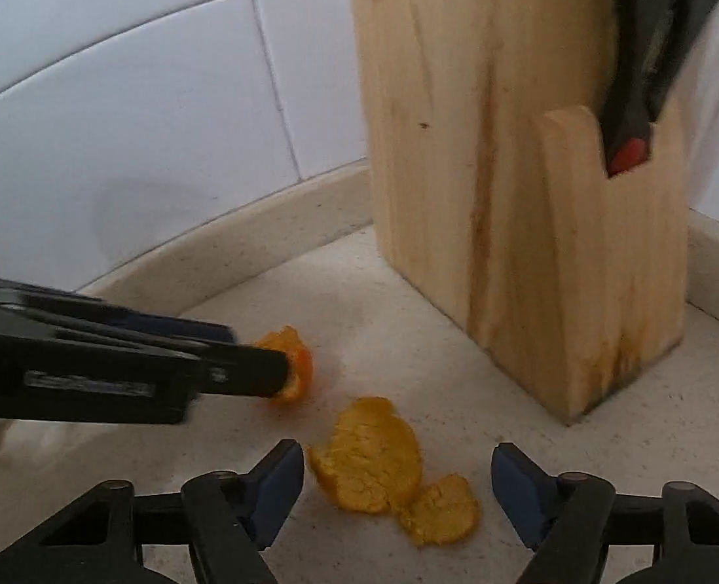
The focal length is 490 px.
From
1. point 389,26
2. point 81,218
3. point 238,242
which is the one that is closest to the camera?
point 389,26

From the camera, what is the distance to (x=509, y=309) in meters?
0.18

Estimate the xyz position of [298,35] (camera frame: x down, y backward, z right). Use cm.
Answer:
(-15.0, -26.0, -3.8)

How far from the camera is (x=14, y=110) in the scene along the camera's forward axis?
0.670 feet

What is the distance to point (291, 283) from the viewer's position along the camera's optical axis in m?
0.29

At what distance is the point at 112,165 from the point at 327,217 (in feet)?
0.44

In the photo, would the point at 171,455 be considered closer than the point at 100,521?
No

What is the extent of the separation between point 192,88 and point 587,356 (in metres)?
0.24

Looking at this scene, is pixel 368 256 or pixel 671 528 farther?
pixel 368 256

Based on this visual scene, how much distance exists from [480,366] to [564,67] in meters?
0.12

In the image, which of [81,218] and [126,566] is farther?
[81,218]

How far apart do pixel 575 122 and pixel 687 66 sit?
0.10m

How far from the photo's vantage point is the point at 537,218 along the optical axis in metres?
0.14

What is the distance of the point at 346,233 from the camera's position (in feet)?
1.03

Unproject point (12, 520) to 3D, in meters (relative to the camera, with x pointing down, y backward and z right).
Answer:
(0.105, -0.181, -0.176)

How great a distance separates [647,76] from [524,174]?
50 mm

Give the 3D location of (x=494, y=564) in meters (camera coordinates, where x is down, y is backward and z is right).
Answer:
(0.083, -0.131, 0.041)

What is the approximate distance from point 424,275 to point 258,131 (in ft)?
0.43

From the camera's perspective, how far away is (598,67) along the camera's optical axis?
0.12 metres

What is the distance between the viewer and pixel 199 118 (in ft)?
0.84

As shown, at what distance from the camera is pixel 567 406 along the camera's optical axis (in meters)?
0.16

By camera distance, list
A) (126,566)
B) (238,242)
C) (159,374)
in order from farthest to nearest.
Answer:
1. (238,242)
2. (159,374)
3. (126,566)

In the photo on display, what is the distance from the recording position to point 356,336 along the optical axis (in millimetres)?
235
